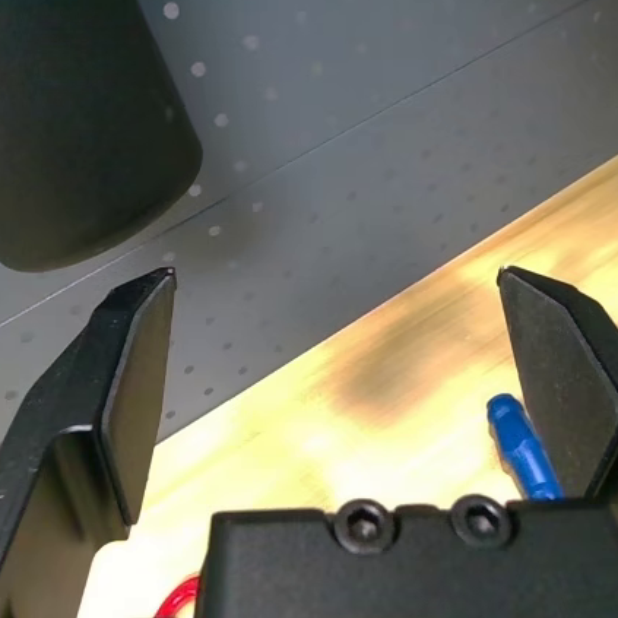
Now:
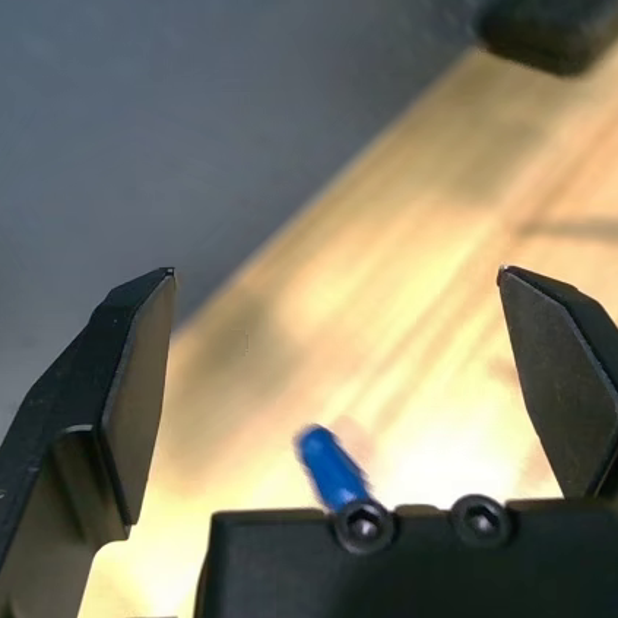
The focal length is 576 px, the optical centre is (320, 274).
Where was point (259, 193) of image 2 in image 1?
[487, 193]
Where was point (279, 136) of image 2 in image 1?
[516, 146]
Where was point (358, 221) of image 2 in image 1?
[571, 234]
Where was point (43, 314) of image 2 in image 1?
[309, 254]
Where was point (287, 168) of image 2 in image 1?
[515, 176]
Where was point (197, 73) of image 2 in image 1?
[467, 82]
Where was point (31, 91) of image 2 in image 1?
[352, 78]
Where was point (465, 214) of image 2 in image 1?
out of view
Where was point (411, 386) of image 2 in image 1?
hidden
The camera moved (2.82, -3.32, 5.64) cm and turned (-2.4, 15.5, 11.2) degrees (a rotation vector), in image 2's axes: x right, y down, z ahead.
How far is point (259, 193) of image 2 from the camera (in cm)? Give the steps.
In image 1: (487, 193)
Lens distortion: small
With the camera's turn undone = (487, 193) rotated by (2.4, -15.5, -11.2) degrees = (308, 156)
Disparity in x = 308 − 259 = 49 px
Pixels from centre = 308 − 320 = -12 px
Depth = (focal length × move right − pixels from centre × move ahead) ÷ disparity = (576 × 2.82 − (-12) × 5.64) ÷ 49 = (1624.32 − (-67.68)) ÷ 49 = 1692 ÷ 49 = 34.5 cm
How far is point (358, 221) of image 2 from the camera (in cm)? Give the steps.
In image 1: (571, 234)
Lens distortion: small
With the camera's turn undone = (571, 234) rotated by (2.4, -15.5, -11.2) degrees = (389, 183)
Disparity in y = 183 − 221 = -38 px
Pixels from centre = 183 − 274 = -91 px
Depth = (focal length × move down − pixels from centre × move ahead) ÷ disparity = (576 × (-3.32) − (-91) × 5.64) ÷ (-38) = (-1912.32 − (-513.24)) ÷ (-38) = -1399.08 ÷ (-38) = 36.8 cm
